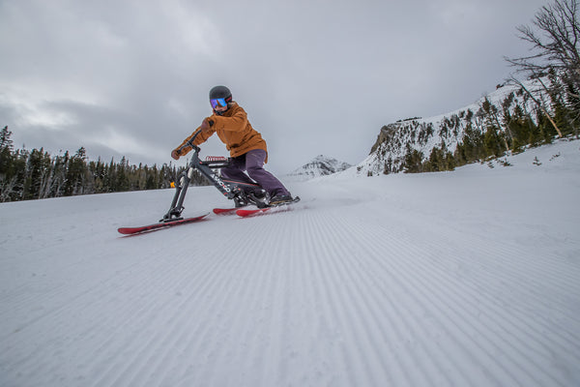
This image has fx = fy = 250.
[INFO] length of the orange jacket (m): 0.89
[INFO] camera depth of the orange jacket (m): 2.64
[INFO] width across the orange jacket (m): 0.56
